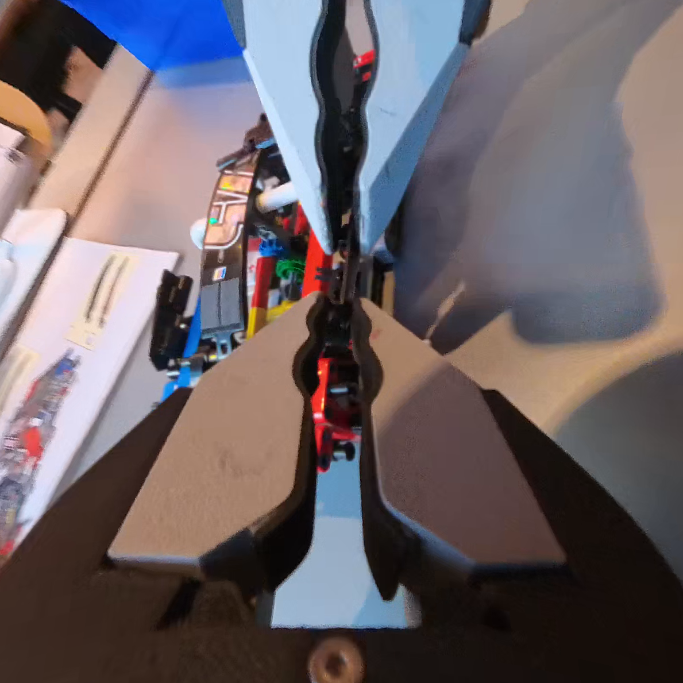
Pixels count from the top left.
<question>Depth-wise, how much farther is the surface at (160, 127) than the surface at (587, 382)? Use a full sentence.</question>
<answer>Along the optical axis, the surface at (160, 127) is offset behind the surface at (587, 382) by 30.2 cm.</answer>
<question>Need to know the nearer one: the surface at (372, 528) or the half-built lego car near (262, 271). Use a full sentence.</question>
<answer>In the depth comparison of the surface at (372, 528) and the half-built lego car near (262, 271), the closer one is the surface at (372, 528).</answer>
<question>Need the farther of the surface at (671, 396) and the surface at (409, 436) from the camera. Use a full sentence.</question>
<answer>Of the surface at (671, 396) and the surface at (409, 436), the more remote from the camera is the surface at (671, 396).</answer>
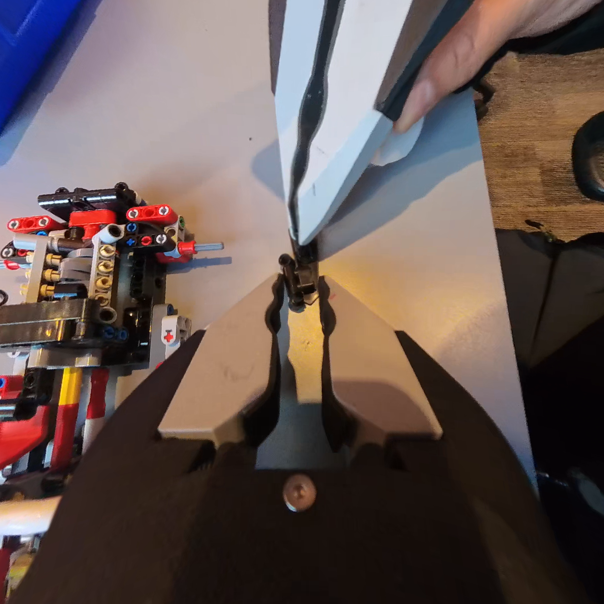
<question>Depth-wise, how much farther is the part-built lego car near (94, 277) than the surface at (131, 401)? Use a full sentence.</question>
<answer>Along the optical axis, the part-built lego car near (94, 277) is offset behind the surface at (131, 401) by 5.5 cm.</answer>
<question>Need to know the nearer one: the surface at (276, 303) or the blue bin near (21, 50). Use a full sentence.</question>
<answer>In the depth comparison of the surface at (276, 303) and the blue bin near (21, 50), the closer one is the surface at (276, 303).</answer>
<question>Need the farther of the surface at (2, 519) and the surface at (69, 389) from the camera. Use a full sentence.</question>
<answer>Of the surface at (2, 519) and the surface at (69, 389), the more remote from the camera is the surface at (69, 389).</answer>
